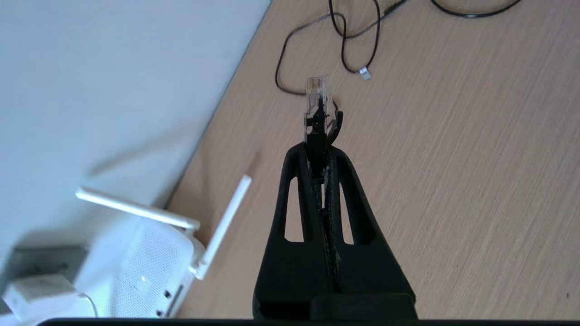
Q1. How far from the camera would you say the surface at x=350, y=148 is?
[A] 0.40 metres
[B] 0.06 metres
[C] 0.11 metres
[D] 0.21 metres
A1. A

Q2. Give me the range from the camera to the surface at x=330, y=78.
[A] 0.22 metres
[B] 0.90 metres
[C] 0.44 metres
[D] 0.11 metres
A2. C

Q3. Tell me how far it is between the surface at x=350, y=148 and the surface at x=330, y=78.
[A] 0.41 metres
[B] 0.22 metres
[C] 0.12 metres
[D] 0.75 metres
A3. C

